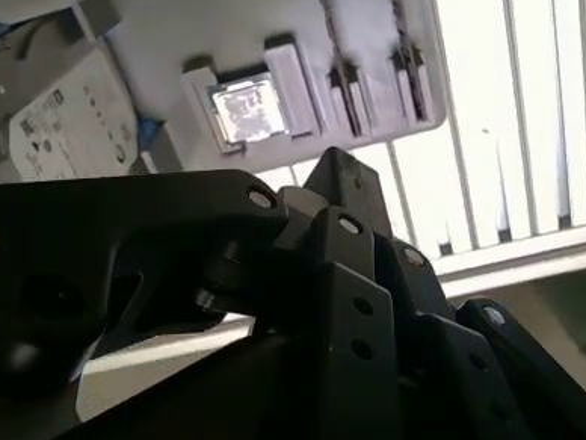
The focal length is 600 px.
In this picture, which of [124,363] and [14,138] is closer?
[14,138]

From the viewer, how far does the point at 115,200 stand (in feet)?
0.298

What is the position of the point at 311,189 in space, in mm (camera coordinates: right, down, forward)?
(5, -7, 146)

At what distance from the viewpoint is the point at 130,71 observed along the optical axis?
333mm

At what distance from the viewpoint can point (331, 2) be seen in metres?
0.308

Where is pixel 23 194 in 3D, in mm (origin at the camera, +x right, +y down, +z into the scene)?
(-38, -4, 85)

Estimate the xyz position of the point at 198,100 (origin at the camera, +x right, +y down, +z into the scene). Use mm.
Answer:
(-52, -66, 333)

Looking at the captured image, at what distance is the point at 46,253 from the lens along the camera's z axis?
0.078 m

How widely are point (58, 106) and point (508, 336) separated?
227mm

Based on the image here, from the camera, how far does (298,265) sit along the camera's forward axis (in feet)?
0.353

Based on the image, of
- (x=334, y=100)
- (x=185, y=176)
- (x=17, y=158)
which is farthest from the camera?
(x=334, y=100)

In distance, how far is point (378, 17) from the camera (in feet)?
1.019

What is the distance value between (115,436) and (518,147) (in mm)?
339

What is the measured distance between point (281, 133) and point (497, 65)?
0.129 m

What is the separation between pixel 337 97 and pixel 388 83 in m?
0.032

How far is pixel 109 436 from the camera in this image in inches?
2.54

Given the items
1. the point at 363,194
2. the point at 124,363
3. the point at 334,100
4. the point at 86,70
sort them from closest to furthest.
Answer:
the point at 363,194
the point at 86,70
the point at 334,100
the point at 124,363

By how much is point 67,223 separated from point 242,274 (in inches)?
1.29

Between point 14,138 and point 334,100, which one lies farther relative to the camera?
point 334,100

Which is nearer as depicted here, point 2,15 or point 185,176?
point 185,176

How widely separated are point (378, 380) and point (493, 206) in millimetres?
326

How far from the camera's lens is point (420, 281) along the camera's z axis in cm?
11.6

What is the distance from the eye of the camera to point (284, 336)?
0.294ft
